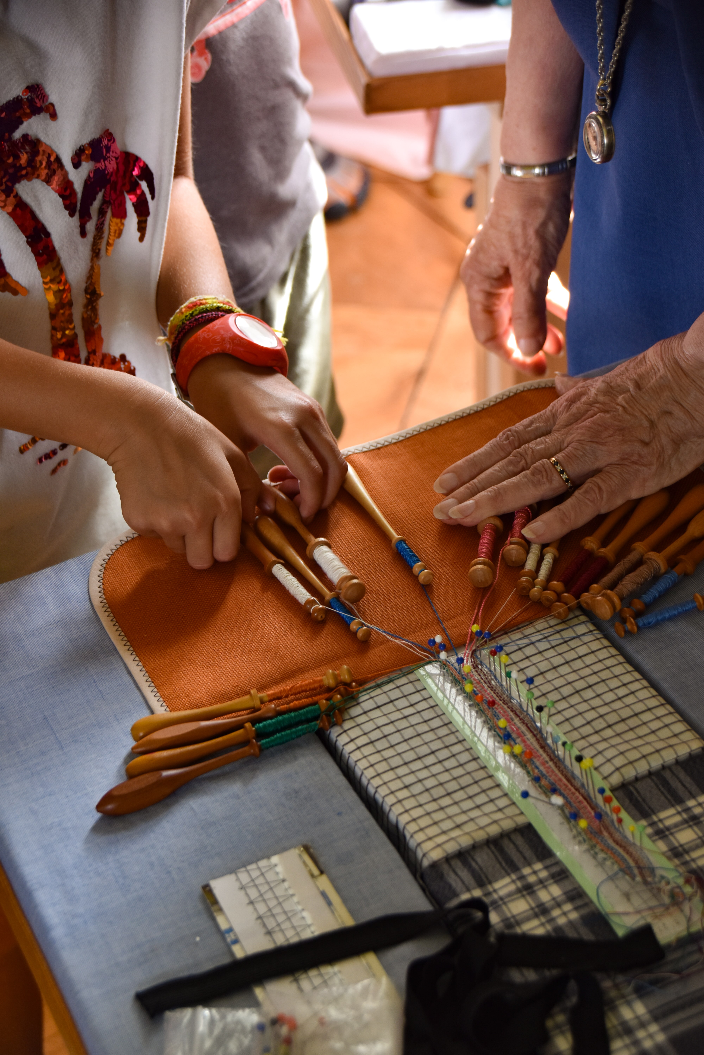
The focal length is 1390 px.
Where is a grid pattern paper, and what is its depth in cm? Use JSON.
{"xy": [283, 917], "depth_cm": 70.3}
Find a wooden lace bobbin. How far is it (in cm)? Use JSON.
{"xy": [209, 715], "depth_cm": 78.4}
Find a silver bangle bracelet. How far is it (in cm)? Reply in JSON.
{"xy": [538, 168], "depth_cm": 108.9}
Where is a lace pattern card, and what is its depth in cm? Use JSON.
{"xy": [285, 916], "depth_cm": 70.3}
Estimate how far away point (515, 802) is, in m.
0.743
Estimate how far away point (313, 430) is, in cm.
90.5
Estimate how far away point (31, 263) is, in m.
0.917
